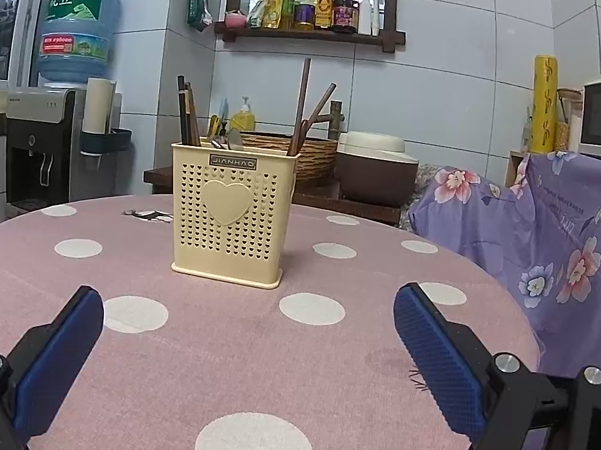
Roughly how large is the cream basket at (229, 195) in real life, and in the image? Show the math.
Actual size ≈ 13.2 cm
Edge pixels: (173, 210), (286, 221)
Size in pixels = √((286 - 173)² + (221 - 210)²) = 114 px
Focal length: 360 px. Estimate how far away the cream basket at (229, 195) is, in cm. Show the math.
Depth = focal length × actual size / size in pixels = 360 × 13.2 / 114 = 41.7 cm
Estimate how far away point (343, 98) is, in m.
1.361
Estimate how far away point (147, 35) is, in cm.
114.4
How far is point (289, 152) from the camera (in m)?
0.425
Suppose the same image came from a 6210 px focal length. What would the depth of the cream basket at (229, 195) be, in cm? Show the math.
Depth = focal length × actual size / size in pixels = 6210 × 13.2 / 114 = 719.1 cm
